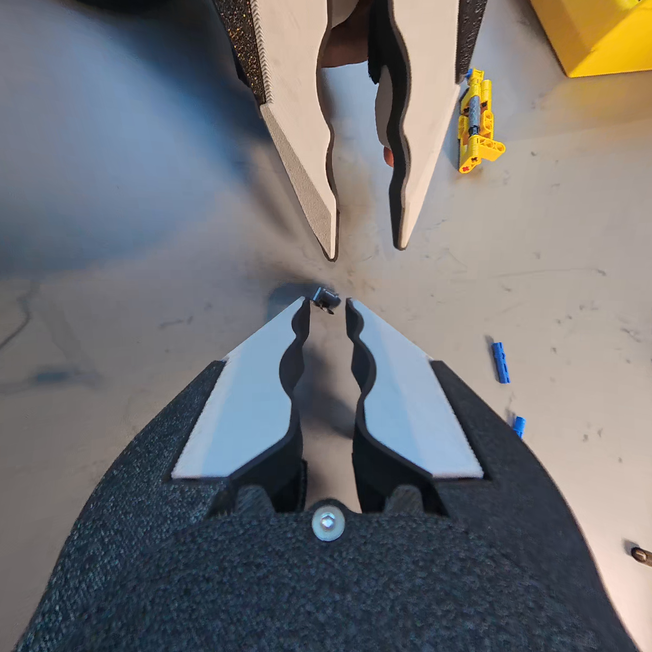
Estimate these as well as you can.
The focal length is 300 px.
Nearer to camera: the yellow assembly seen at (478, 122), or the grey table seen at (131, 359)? The grey table
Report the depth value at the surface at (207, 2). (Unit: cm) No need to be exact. 19 centimeters
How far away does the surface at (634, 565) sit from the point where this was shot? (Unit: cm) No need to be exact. 16 centimeters
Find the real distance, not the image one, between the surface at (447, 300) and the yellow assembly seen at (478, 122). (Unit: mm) 118 millimeters
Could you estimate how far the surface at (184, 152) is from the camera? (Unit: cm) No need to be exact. 16 centimeters
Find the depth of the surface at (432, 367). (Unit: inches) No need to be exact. 4 inches
